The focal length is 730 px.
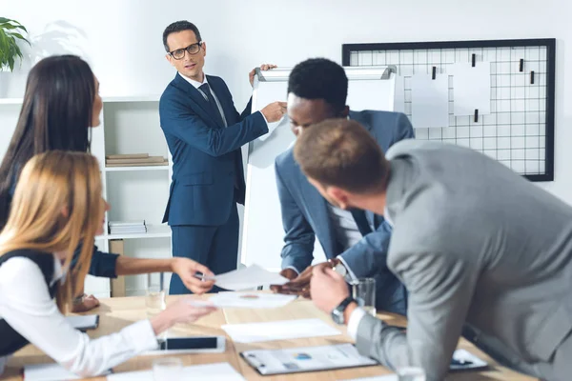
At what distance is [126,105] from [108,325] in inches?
97.6

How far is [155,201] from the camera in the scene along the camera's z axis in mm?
4324

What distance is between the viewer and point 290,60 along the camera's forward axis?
13.9ft

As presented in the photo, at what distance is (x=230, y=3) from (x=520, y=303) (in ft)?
10.3

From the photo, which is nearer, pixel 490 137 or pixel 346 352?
pixel 346 352

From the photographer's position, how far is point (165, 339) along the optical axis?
1.76 m

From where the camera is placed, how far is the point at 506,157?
4402mm

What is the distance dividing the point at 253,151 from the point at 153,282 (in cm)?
174

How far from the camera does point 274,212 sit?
3.57 m

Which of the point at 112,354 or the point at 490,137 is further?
the point at 490,137

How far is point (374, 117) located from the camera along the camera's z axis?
242cm

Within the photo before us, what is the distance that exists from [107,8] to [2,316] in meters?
2.89

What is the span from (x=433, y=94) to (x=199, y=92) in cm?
145

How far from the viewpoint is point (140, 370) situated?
160 centimetres

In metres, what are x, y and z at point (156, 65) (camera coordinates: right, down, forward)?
(-0.75, -0.73, 4.21)

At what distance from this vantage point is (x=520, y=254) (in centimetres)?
141

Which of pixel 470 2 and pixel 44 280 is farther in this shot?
pixel 470 2

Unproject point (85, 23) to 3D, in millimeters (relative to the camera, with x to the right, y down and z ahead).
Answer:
(-1144, -954, 4133)

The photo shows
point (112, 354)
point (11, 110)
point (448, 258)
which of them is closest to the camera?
point (448, 258)

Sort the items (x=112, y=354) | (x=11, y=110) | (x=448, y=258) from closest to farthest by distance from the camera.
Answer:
(x=448, y=258)
(x=112, y=354)
(x=11, y=110)

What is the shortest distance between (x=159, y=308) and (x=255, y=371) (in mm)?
412

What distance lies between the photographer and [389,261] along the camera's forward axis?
1.39m

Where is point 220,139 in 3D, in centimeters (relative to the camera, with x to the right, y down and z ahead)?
(-31, -24, 348)
